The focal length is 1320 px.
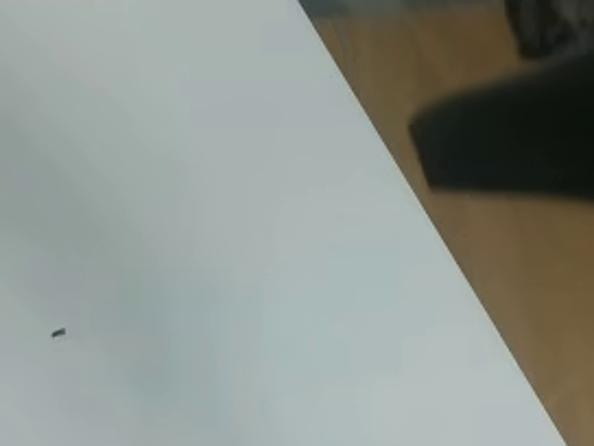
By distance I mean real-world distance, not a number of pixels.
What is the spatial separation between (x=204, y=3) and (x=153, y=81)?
0.09 m

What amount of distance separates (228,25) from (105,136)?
5.84 inches

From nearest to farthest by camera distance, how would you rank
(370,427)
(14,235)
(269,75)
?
1. (14,235)
2. (370,427)
3. (269,75)

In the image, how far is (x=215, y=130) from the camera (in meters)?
0.64

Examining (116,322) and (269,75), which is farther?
(269,75)

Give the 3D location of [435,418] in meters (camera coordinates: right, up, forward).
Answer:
(0.070, -0.098, 0.657)

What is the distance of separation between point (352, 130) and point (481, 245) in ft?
6.37

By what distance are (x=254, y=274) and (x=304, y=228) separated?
60mm

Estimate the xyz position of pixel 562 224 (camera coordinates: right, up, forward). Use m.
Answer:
(0.609, -0.002, 3.028)

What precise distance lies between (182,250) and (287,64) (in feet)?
0.60

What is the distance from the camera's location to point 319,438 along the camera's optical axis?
577 millimetres

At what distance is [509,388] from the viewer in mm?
729

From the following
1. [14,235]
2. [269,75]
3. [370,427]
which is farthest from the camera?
[269,75]

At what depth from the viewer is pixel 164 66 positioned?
63.1 centimetres

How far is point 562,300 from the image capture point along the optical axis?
2810 millimetres

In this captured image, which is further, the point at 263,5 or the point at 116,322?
the point at 263,5

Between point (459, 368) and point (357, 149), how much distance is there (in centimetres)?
13.4

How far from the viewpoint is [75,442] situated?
1.537 ft

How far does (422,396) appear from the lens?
0.66m

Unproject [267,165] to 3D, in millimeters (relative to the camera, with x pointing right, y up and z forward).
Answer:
(-14, 28, 657)

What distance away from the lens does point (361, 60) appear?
2.50 metres

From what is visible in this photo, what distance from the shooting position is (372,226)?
70.4 cm
